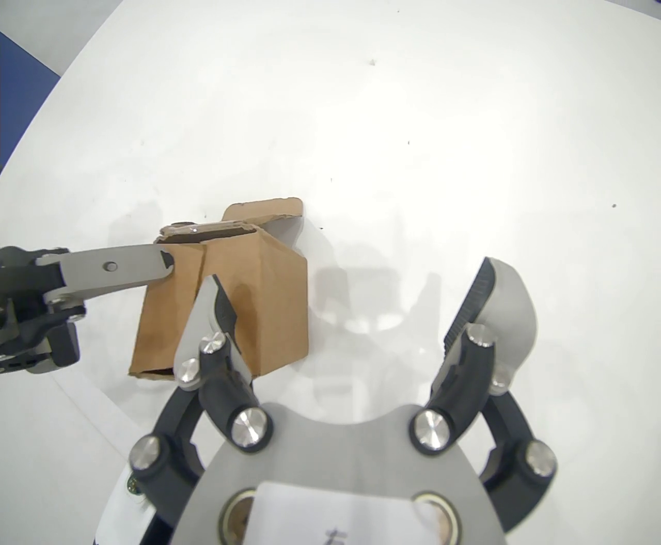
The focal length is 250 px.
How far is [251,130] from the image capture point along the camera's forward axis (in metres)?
0.256

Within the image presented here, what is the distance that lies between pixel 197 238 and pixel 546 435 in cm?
26.2

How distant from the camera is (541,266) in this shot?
18.2 cm

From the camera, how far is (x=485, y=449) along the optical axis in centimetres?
16.1

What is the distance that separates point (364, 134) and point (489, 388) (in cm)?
22.6

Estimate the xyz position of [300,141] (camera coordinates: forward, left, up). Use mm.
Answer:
(242, 35, 117)

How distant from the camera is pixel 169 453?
63mm

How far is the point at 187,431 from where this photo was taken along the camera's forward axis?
74mm

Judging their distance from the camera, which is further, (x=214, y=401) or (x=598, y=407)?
(x=598, y=407)

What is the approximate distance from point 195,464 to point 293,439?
0.038 metres

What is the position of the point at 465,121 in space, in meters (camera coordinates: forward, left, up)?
(0.218, -0.114, 0.124)

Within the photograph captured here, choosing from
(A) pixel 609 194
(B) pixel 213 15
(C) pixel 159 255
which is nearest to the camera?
(C) pixel 159 255

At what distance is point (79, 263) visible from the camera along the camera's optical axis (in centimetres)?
10.5

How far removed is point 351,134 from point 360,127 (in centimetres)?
1.1

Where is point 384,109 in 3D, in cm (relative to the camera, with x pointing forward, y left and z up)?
(23.5, -4.5, 14.4)

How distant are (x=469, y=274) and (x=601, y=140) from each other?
16.3 centimetres

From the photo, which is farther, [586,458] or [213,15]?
[213,15]

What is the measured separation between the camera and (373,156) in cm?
22.5

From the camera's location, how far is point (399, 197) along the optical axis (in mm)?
212

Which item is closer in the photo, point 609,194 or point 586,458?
point 586,458

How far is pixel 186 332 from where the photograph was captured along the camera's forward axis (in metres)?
0.088

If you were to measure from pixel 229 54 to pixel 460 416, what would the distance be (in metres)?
0.406

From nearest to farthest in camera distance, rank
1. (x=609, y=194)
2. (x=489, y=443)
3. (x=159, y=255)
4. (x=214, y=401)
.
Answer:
(x=214, y=401)
(x=159, y=255)
(x=489, y=443)
(x=609, y=194)
